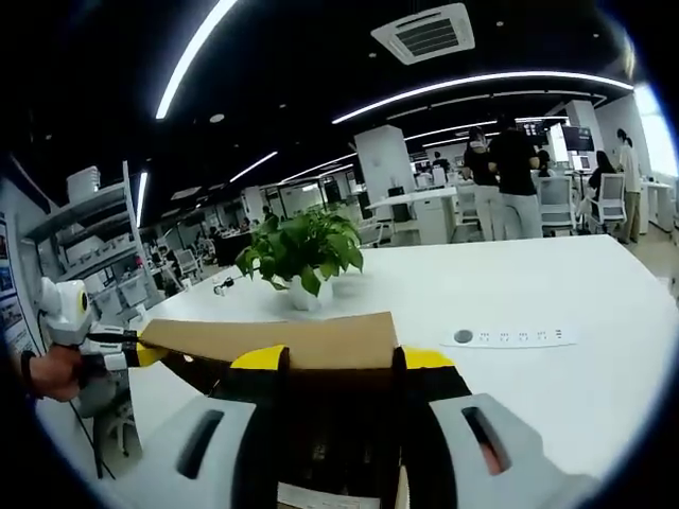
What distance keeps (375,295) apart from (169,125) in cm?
365.9

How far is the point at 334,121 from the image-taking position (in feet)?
12.86

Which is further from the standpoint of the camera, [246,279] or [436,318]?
[246,279]

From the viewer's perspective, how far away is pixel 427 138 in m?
5.07

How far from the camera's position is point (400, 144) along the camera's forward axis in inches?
198.72

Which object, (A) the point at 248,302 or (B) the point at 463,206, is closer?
(A) the point at 248,302

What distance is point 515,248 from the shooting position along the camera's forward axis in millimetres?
636

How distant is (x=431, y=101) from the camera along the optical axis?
12.102 ft

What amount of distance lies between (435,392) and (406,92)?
13.991 ft

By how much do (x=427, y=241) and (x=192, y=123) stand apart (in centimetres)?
399.5

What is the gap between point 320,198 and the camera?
556.3 centimetres

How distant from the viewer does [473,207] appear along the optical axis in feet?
8.00

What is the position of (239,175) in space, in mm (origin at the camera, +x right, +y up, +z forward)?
(-2629, 1956, 5156)

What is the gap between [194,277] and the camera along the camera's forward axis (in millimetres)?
4376

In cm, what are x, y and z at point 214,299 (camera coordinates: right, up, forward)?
(-62.2, -24.3, 96.5)

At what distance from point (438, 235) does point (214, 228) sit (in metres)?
5.35

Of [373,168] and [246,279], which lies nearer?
[246,279]

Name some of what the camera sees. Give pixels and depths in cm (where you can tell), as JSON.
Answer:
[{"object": "lid", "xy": [276, 339]}, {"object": "power strip", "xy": [509, 337], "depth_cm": 31.2}]
